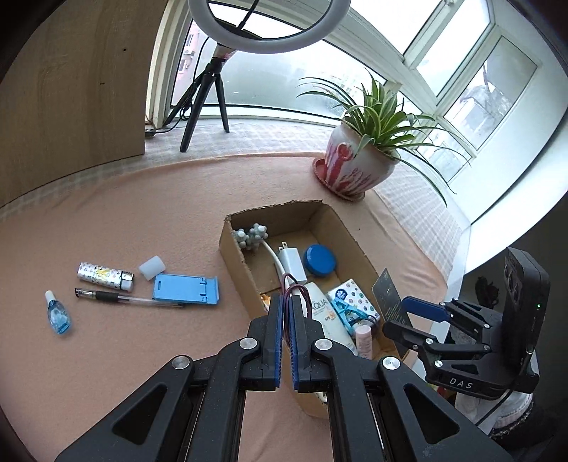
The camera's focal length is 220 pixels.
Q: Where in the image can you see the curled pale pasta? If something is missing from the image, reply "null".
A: null
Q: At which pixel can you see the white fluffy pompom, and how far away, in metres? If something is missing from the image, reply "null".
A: null
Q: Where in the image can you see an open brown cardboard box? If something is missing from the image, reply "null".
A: (x=238, y=263)
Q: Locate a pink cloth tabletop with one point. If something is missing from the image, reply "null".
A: (x=107, y=220)
